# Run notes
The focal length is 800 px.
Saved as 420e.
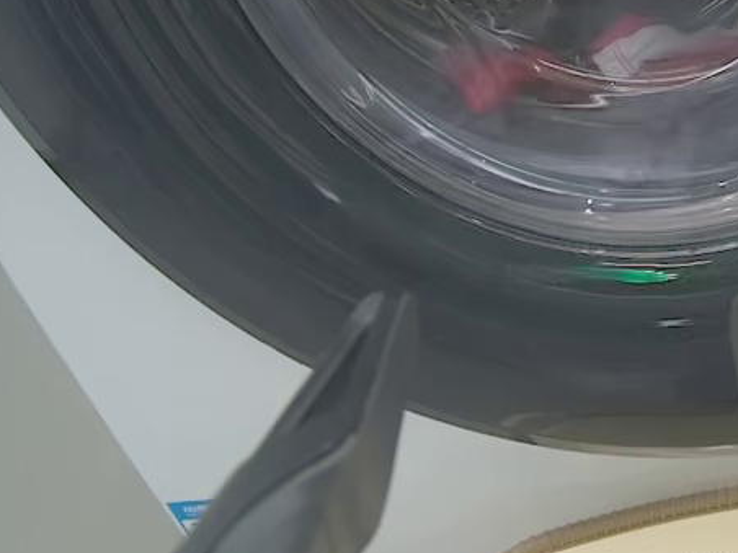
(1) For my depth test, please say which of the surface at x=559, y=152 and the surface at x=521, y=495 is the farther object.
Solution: the surface at x=521, y=495
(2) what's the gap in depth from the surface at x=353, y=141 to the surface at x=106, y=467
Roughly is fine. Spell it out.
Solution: thirty-nine centimetres
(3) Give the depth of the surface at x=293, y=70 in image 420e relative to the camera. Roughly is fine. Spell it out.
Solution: thirty-three centimetres
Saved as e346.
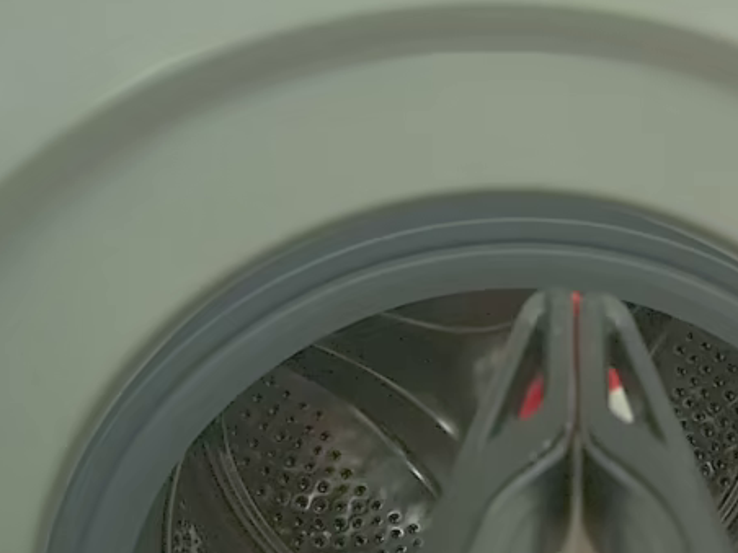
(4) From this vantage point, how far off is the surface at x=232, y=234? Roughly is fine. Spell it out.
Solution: twenty-seven centimetres
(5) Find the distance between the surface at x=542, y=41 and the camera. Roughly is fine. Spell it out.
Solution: twenty-three centimetres
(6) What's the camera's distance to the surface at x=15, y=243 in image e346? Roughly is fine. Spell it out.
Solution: twenty-seven centimetres
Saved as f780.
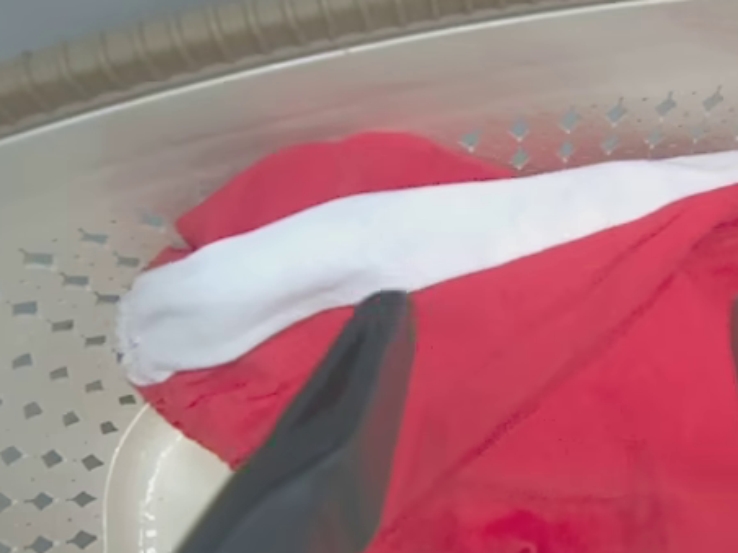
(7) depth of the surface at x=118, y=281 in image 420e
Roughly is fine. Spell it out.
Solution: forty centimetres
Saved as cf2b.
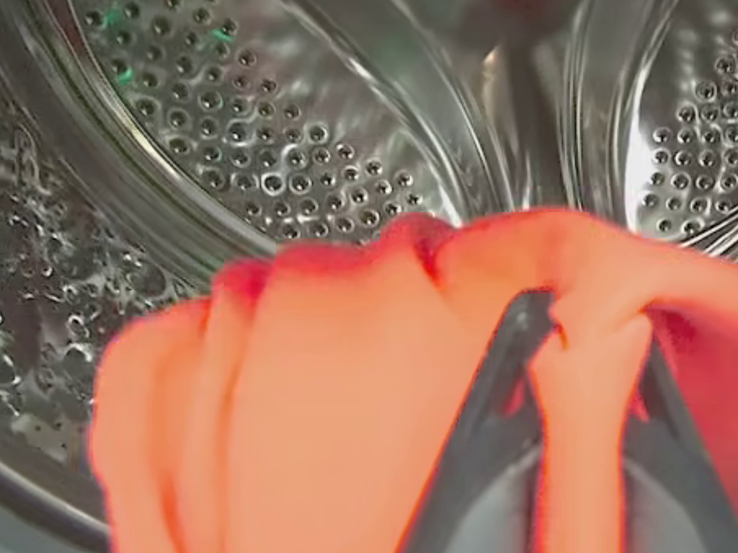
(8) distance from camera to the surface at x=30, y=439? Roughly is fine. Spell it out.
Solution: twenty-four centimetres
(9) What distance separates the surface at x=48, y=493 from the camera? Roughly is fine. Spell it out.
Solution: twenty-three centimetres
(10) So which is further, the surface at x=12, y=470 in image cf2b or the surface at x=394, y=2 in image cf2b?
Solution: the surface at x=394, y=2 in image cf2b
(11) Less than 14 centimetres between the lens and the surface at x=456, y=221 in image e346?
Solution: no
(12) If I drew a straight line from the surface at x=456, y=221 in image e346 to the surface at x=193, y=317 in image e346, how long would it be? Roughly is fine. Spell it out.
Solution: nine centimetres
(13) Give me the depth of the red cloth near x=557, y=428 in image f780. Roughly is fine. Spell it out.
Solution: sixteen centimetres
